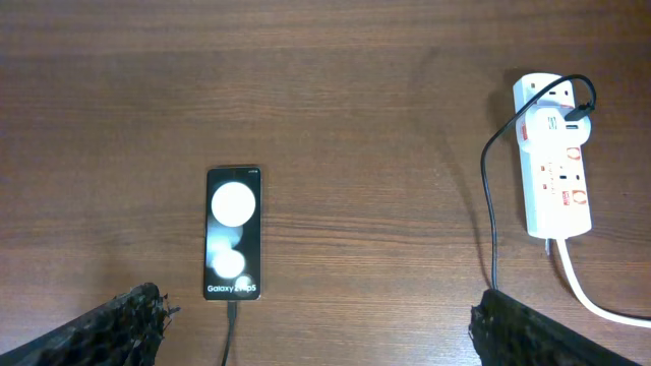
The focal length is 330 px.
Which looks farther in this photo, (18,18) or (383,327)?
(18,18)

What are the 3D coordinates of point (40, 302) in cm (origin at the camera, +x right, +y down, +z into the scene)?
(-35.4, 15.1, 41.0)

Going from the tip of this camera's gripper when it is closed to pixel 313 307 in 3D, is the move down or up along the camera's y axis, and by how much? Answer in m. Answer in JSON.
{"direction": "down", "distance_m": 0.117}

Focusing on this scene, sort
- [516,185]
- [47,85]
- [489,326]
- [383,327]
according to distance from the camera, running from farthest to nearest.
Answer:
[47,85] → [516,185] → [383,327] → [489,326]

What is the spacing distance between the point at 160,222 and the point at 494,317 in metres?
0.426

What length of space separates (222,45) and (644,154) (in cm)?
58.7

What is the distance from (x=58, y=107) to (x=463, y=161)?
567 millimetres

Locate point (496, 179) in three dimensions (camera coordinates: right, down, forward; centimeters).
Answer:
(22.4, -0.3, 42.3)

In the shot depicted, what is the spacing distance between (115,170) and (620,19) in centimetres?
73.5

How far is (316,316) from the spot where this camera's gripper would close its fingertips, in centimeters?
32.7

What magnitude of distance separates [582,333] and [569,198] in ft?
0.521

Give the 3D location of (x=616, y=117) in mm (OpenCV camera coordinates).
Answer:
(391, -86, 435)

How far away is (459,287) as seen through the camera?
0.398 meters

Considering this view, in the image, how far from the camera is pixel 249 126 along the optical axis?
17.70 inches

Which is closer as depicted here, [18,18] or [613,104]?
[613,104]

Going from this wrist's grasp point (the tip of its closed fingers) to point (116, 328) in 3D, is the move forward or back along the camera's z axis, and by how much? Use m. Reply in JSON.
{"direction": "back", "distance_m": 0.021}

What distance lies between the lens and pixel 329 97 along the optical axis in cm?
45.5

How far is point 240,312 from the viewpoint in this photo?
0.401 metres

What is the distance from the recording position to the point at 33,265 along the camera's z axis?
42.0 cm

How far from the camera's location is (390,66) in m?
0.462

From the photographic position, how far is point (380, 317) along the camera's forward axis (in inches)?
15.50

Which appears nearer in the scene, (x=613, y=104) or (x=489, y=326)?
(x=489, y=326)

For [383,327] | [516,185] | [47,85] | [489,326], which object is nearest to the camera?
[489,326]

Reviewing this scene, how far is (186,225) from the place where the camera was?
0.425 meters

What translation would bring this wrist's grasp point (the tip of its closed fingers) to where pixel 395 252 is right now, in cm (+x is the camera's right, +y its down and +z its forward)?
(9.0, 5.2, 31.4)

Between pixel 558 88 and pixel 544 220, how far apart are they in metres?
0.171

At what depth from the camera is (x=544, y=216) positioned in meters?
0.387
